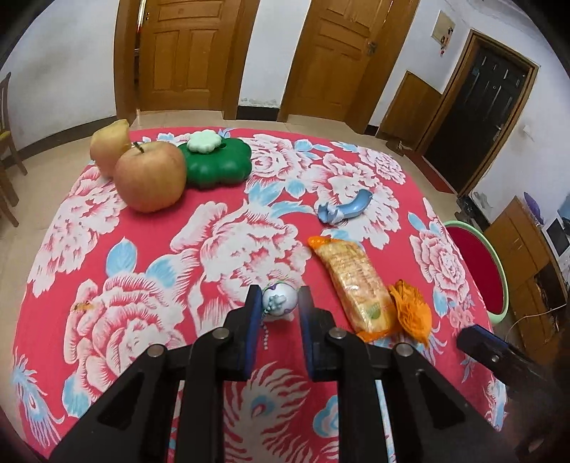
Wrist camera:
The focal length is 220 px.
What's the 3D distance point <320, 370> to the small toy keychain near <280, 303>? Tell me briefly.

The distance is about 0.059 m.

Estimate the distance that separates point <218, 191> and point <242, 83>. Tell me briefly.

approx 1.586 m

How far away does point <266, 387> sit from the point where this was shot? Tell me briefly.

Maybe 0.118 m.

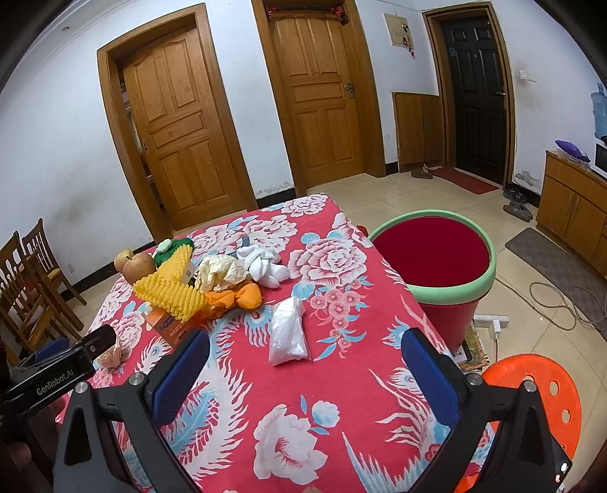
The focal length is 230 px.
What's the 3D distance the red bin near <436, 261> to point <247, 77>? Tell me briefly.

The distance is about 1.825 m.

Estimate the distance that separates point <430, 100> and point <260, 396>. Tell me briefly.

approx 2.849 m

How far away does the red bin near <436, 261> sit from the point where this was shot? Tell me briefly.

Maybe 0.457 m.

